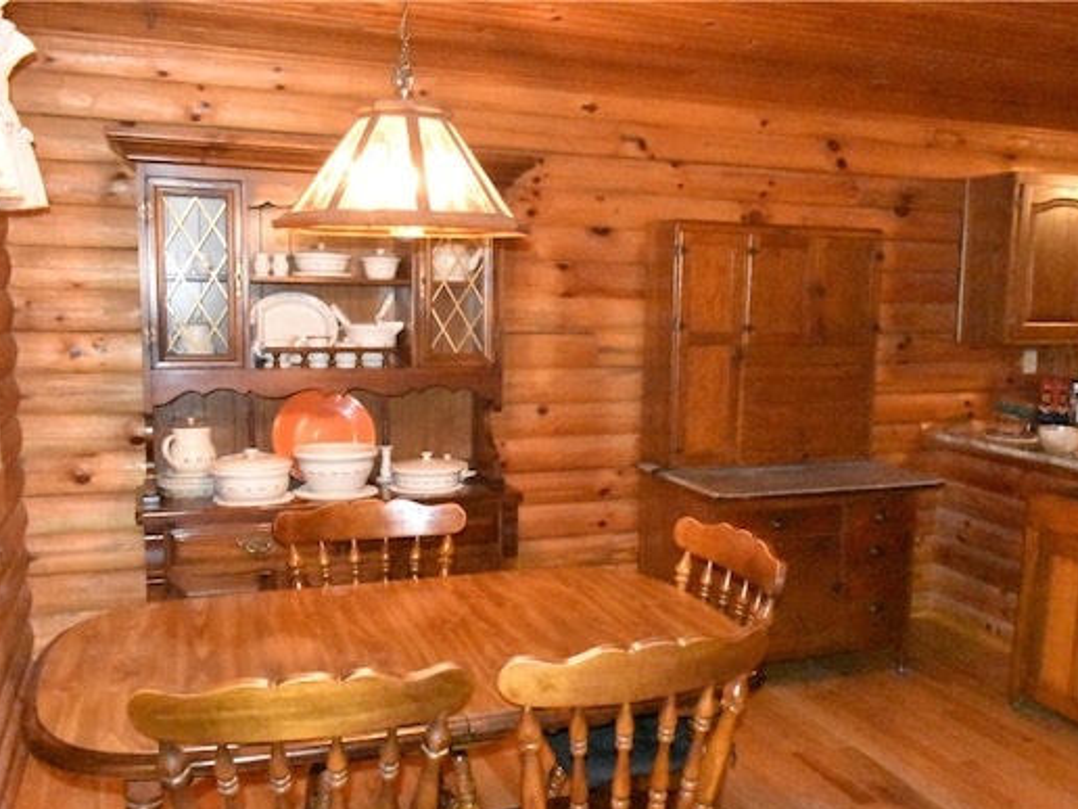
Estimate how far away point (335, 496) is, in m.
3.414
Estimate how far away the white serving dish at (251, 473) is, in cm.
329.1
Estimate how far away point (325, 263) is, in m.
3.363
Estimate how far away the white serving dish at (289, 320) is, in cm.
345.1
